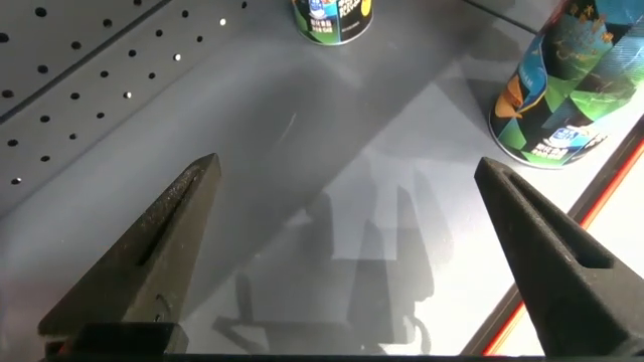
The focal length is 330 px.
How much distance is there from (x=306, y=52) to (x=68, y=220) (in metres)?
0.222

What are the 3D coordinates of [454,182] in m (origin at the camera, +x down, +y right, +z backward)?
(-0.001, 0.087, -0.219)

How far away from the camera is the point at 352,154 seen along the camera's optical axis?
0.235 meters

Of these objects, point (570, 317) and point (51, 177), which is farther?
point (51, 177)

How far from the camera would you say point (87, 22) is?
214 mm

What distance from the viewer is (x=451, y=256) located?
199 mm

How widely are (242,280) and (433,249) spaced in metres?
0.119

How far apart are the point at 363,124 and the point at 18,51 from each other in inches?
8.61

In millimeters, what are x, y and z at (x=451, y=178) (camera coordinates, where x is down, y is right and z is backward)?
(-3, 86, -220)

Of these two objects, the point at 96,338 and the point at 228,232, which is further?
the point at 228,232

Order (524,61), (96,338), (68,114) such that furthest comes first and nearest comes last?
(68,114) → (524,61) → (96,338)

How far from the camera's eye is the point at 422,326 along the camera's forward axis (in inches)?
7.28

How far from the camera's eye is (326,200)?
0.731ft

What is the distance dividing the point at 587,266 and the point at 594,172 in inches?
6.99

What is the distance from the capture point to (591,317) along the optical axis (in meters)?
0.070

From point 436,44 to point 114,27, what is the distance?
23.9 centimetres

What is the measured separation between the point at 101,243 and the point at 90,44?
134 millimetres

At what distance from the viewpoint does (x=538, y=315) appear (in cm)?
8.8

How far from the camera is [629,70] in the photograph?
5.57 inches

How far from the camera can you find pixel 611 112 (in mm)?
163

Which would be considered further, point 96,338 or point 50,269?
point 50,269

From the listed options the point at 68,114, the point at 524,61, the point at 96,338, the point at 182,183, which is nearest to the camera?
the point at 96,338

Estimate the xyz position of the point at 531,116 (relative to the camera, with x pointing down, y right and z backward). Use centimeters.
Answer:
(-3.9, 12.0, -19.1)
